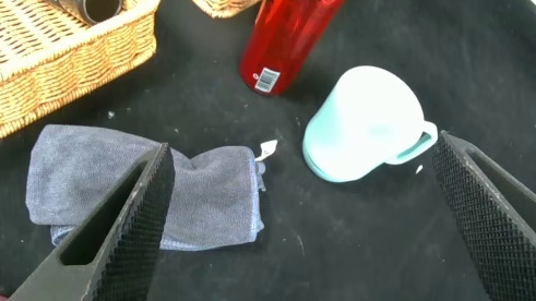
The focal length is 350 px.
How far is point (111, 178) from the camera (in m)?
0.246
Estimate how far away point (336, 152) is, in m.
0.305
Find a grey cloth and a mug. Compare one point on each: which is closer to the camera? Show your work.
Grey cloth: pixel (83, 156), depth ≈ 23.8 cm
Mug: pixel (370, 131), depth ≈ 28.1 cm
Compare the depths: 23.8 < 28.1
Answer: grey cloth
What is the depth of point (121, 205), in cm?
9.3
